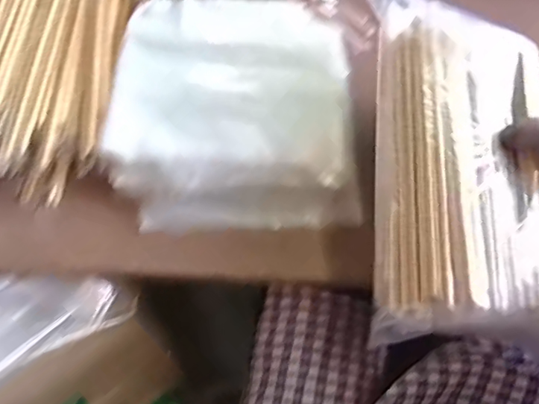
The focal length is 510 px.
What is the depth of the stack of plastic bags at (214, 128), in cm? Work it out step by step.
Edges: (101, 133), (352, 133)
Physical size ~ 24.2 cm
Size in the image = 352 - 101 = 251 px
Distance from the camera = focal length * physical size / size in the image = 510 * 24.2 / 251 = 49.2 cm
